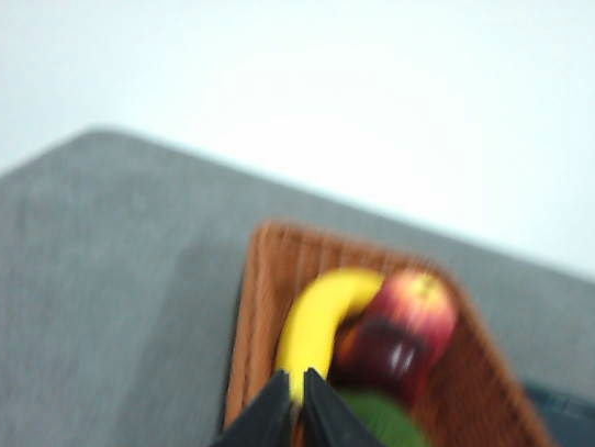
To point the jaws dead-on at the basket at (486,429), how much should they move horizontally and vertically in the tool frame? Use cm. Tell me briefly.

You'd move 12.4 centimeters to the right and 14.6 centimeters down.

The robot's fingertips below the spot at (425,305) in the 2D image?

Yes.

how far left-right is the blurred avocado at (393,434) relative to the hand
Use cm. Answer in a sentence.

Centering the tool tip on the blurred avocado at (393,434) calls for a sideways translation of 4.9 centimeters to the right.

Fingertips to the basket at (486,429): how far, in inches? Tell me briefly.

The basket at (486,429) lies roughly 10.0 inches from the fingertips.

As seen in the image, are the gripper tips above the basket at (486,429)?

Yes.

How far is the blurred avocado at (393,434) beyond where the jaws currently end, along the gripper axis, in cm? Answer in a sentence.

In the pointing direction, the distance still to close between the jaws and the blurred avocado at (393,434) is 10.9 centimeters.

